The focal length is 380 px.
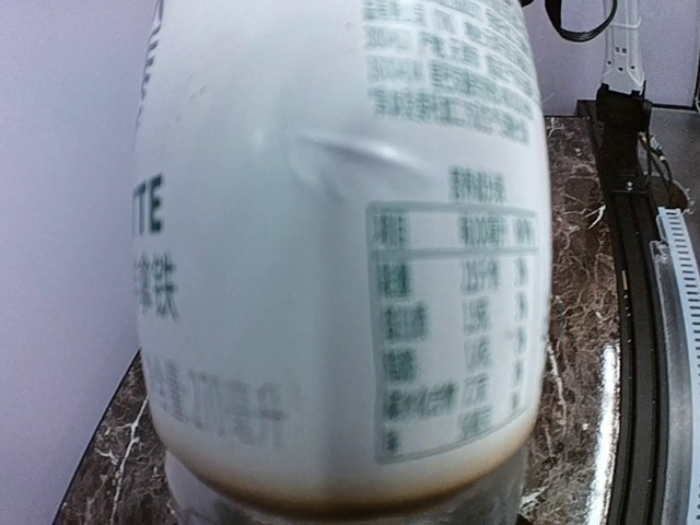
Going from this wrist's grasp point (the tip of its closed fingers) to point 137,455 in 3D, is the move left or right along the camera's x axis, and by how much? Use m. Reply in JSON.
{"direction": "left", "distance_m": 0.300}

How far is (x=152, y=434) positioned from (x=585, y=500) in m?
0.55

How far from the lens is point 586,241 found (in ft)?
1.40

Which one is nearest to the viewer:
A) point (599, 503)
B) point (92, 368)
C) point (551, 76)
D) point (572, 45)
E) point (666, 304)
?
point (599, 503)

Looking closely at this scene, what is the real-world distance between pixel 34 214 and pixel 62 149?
0.375 ft

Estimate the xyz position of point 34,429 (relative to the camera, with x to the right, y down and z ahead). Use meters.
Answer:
(-0.490, 0.264, 0.418)

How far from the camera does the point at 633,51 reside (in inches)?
12.80

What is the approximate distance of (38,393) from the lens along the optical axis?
0.43 m

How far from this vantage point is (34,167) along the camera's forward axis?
0.42m

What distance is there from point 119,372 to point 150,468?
0.719 ft

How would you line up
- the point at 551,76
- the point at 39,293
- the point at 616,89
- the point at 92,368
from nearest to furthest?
1. the point at 616,89
2. the point at 39,293
3. the point at 92,368
4. the point at 551,76

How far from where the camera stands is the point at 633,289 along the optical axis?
357mm

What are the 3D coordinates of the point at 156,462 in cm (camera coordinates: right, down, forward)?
(-25.6, 27.5, 42.9)

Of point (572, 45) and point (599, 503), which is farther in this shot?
point (572, 45)

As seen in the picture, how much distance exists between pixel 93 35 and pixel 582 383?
86.9 cm

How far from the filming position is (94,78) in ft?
1.61

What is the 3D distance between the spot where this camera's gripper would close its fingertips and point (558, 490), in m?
0.31

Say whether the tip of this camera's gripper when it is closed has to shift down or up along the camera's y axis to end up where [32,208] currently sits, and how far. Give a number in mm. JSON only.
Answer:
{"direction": "up", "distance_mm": 138}

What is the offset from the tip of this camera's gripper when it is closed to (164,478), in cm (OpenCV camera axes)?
(-23.8, 23.3, 31.5)

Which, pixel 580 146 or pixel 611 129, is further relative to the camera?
pixel 580 146

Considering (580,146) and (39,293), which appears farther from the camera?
(580,146)

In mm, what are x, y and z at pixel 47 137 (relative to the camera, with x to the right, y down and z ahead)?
(-457, -197, 437)

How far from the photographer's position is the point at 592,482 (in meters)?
0.25

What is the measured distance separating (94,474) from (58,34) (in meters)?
0.71

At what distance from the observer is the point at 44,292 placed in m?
0.45

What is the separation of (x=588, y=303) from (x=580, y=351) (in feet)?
0.21

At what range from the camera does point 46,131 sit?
1.420 feet
